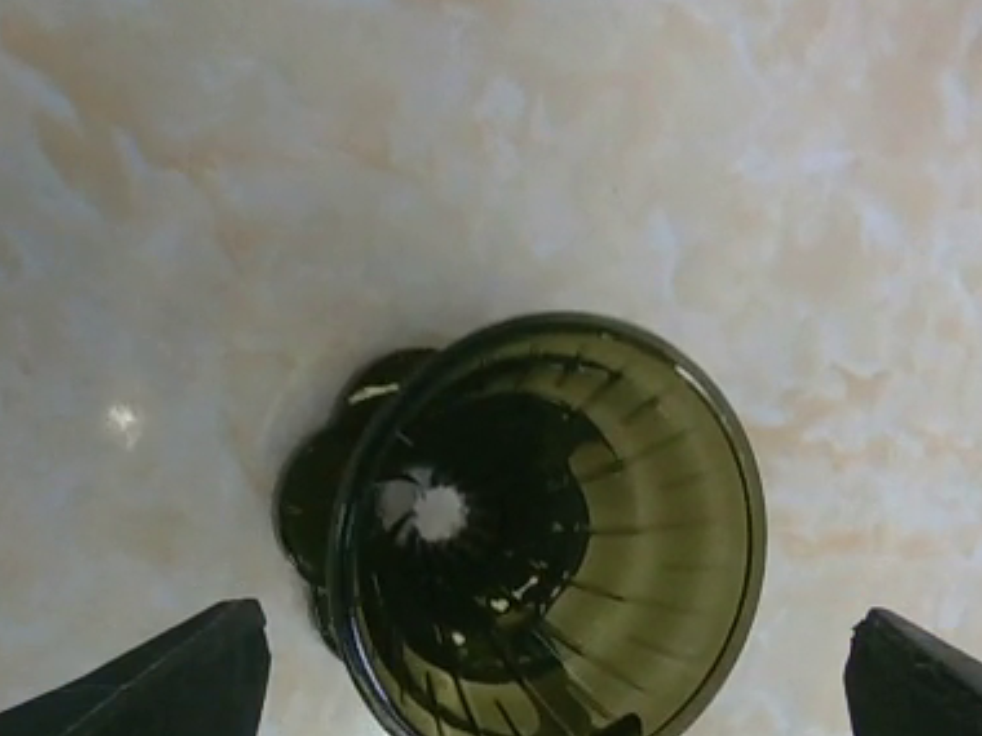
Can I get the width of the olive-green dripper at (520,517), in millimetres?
126 millimetres
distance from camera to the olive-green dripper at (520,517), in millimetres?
296 millimetres
